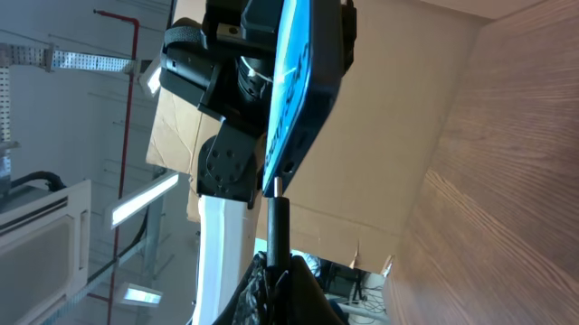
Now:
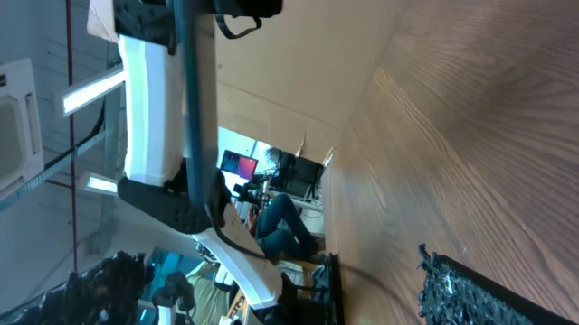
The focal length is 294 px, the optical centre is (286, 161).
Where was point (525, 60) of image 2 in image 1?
out of view
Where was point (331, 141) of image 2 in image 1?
[387, 248]
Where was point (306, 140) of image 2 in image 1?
[359, 249]
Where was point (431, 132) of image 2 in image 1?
[532, 254]
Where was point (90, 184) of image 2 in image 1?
[127, 296]
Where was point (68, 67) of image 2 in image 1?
[120, 182]
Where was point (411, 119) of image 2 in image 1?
[493, 233]
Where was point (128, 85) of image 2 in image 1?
[204, 245]
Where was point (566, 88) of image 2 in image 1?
out of view
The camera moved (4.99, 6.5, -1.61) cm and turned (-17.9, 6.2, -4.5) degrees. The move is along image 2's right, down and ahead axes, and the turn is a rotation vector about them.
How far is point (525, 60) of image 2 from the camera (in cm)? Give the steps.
In image 1: out of view, so can't triangulate
Estimated depth ≈ 33.9 cm
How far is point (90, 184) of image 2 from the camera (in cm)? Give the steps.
In image 1: (127, 296)
Lens distortion: small
Corrected for the turn = (127, 296) rotated by (17.9, -6.2, 4.5) degrees = (92, 188)
Shift in y = 188 − 184 = 4 px, too small to triangulate
Estimated depth ≈ 401.1 cm
